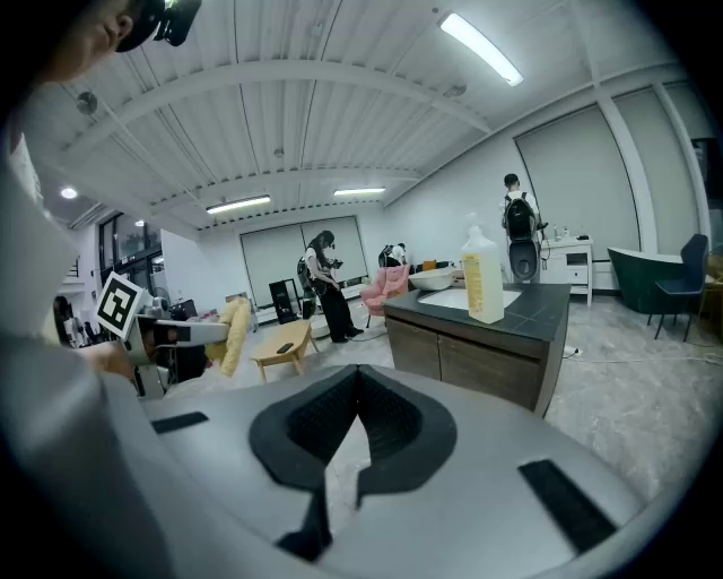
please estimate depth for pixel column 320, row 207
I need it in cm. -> 482.8 centimetres.
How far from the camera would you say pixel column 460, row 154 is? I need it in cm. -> 265.7 centimetres.
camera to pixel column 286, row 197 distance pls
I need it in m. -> 3.651 metres.
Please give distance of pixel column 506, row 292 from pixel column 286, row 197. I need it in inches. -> 173.5 inches.
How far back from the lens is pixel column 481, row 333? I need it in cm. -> 42.1 centimetres.
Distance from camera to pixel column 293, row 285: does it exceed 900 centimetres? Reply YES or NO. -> NO.
